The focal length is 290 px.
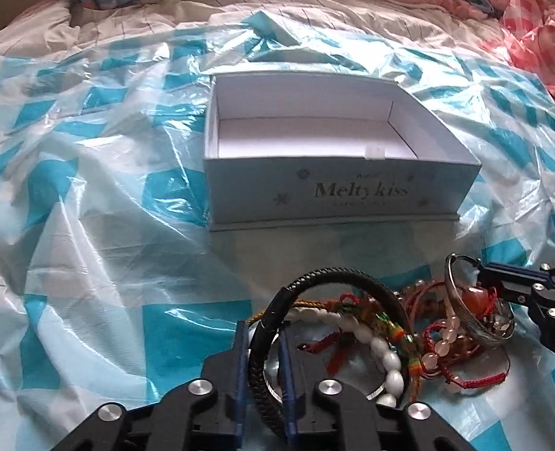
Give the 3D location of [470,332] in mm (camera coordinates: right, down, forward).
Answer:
(105, 54, 126)

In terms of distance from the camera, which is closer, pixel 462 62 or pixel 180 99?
pixel 180 99

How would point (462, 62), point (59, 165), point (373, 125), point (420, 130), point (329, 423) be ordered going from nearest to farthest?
point (329, 423), point (59, 165), point (420, 130), point (373, 125), point (462, 62)

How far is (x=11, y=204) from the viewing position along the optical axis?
16.4cm

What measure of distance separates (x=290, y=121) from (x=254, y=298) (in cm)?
18.1

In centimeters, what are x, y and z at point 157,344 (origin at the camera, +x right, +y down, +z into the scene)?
(-5.8, 5.6, 12.4)

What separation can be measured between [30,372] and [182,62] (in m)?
0.412

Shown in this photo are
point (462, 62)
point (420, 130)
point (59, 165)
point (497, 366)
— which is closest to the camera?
point (497, 366)

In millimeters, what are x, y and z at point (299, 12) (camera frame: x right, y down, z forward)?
(52, -430, 478)

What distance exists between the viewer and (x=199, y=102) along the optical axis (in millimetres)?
276

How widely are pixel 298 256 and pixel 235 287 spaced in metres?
0.040

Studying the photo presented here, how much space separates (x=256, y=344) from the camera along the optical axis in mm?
107

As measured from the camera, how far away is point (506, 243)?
7.28 inches

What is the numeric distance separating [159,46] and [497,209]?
0.509m

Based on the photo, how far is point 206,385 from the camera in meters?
0.072

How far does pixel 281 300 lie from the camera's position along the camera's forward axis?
0.114 meters

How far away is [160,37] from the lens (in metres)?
0.407

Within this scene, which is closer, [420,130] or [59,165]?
[59,165]

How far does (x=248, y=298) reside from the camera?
5.67 inches

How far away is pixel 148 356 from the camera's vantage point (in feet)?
0.395

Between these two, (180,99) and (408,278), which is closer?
(408,278)

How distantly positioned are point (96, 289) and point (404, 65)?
1.594 feet

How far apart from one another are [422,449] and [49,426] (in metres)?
0.149
